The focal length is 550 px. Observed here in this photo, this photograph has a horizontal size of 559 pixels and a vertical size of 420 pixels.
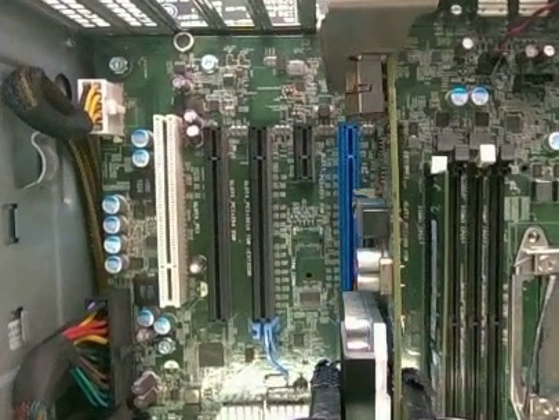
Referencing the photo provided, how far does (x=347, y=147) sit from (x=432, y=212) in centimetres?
4.8

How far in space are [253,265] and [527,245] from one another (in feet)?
0.427

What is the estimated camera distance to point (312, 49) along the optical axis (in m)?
0.252

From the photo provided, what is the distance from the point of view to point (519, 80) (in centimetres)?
23.7

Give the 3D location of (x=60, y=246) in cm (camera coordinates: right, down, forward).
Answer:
(-9.2, 1.6, 23.9)

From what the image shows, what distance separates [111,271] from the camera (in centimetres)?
25.6

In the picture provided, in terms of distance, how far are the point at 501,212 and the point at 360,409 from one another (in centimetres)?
14.7

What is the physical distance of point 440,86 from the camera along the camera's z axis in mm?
247

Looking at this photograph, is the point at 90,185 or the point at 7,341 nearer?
the point at 7,341

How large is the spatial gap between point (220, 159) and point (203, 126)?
1.8 centimetres

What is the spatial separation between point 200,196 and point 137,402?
0.099m

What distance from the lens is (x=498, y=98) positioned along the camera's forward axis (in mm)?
245

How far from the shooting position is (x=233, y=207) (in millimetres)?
258

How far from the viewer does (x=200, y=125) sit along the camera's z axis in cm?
25.4

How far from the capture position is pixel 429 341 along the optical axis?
252 mm

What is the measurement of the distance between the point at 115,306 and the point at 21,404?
0.057m

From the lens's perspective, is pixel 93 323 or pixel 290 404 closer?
pixel 93 323

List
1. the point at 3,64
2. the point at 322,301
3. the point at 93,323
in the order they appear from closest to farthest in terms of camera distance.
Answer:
the point at 3,64 → the point at 93,323 → the point at 322,301

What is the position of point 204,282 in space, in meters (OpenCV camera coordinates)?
(-0.034, 0.034, 0.261)

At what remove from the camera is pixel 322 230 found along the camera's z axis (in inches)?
10.05

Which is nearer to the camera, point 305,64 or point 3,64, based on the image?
point 3,64

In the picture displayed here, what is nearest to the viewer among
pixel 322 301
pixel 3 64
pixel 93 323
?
pixel 3 64

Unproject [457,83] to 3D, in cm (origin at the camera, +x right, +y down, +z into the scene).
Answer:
(8.3, -5.9, 24.6)
